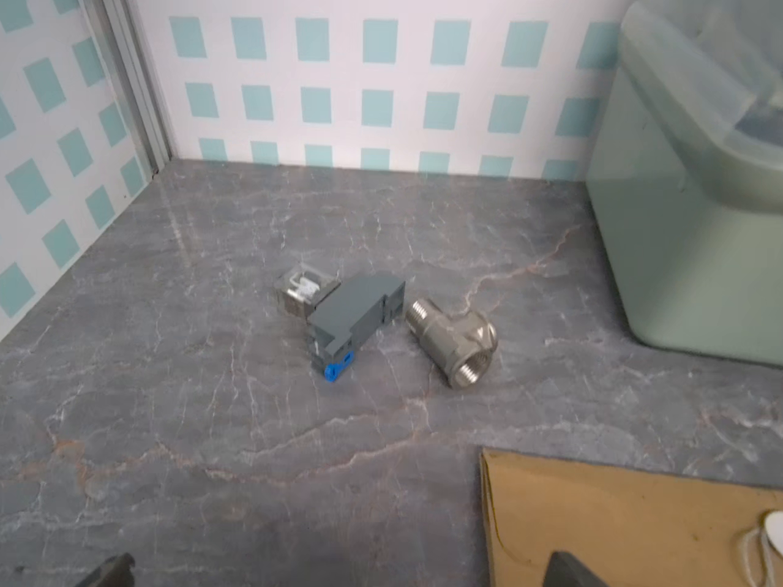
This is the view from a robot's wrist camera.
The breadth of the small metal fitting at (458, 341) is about 0.037 meters.
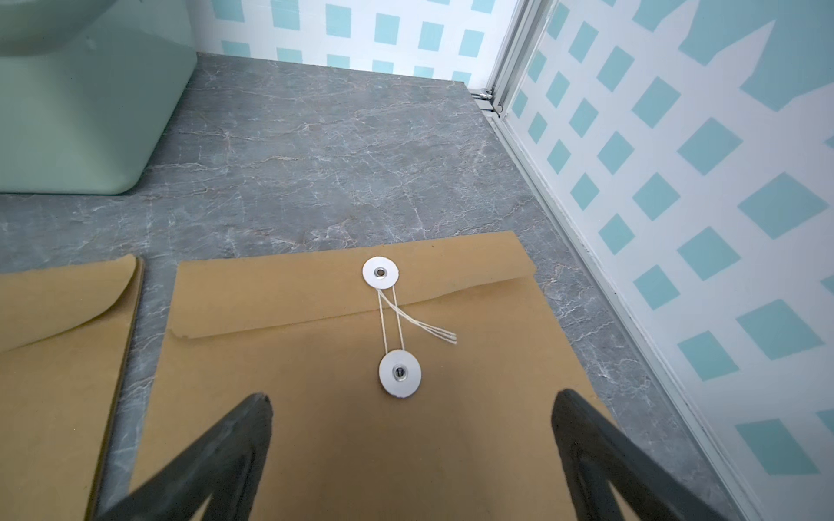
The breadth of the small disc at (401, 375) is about 0.024 meters.
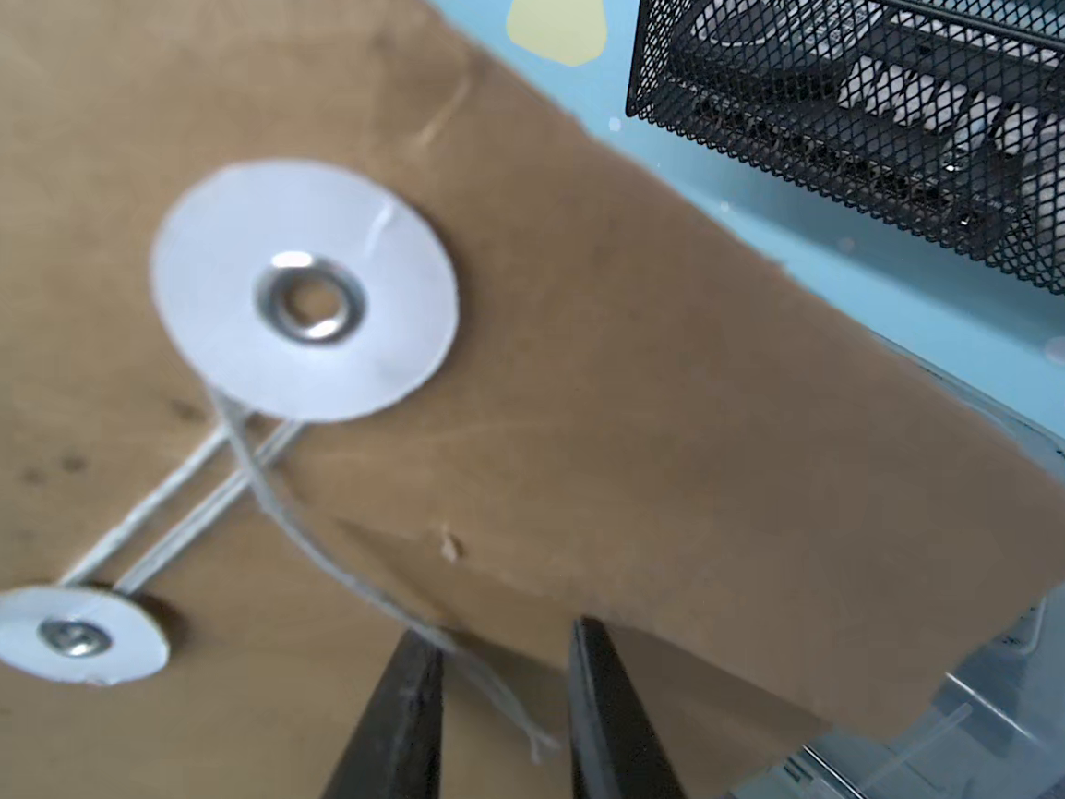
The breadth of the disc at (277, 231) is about 0.029 meters.
